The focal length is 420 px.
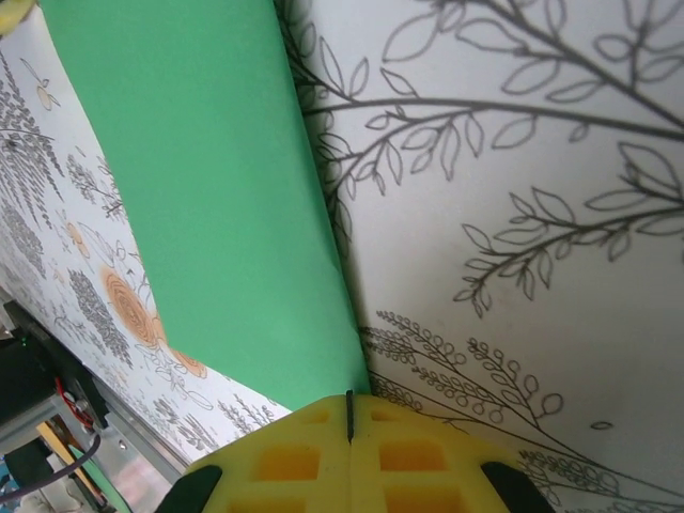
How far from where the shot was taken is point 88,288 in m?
0.22

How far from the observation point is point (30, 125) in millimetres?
160

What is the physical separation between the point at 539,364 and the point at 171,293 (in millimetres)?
119

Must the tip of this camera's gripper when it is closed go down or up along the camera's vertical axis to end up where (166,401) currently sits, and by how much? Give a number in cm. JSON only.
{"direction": "down", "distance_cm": 4.1}

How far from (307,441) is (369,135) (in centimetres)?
5.1

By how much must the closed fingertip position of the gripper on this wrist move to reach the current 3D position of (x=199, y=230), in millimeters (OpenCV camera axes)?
(-40, -42, 17)

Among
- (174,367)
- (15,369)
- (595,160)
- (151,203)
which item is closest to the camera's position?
(595,160)

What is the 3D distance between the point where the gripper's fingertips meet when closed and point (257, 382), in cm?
4.5

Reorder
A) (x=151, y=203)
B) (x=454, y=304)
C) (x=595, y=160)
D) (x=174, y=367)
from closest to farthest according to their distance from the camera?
(x=595, y=160), (x=454, y=304), (x=151, y=203), (x=174, y=367)

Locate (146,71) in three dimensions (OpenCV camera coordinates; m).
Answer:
(-0.045, -0.042, 0.094)

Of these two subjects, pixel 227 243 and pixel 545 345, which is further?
pixel 227 243

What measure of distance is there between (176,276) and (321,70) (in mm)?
93

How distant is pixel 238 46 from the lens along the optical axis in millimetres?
72

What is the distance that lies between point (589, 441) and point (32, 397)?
46.2 centimetres

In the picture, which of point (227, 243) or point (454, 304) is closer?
point (454, 304)

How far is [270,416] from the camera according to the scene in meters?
0.14

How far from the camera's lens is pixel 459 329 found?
0.07 metres

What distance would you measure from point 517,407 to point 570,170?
0.04 metres

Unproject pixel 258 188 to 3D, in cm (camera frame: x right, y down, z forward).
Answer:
(-1.8, -1.4, 8.6)

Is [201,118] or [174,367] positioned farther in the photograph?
[174,367]

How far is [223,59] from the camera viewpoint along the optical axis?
7.6cm

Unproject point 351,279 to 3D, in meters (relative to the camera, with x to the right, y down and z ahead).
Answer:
(0.001, 0.005, 0.081)

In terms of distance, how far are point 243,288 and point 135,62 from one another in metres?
0.06

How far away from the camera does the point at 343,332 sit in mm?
89

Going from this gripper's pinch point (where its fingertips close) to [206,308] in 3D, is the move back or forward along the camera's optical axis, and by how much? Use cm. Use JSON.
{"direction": "forward", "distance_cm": 3.5}

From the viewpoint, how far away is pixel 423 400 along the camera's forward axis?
0.08m

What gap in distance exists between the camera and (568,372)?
60mm
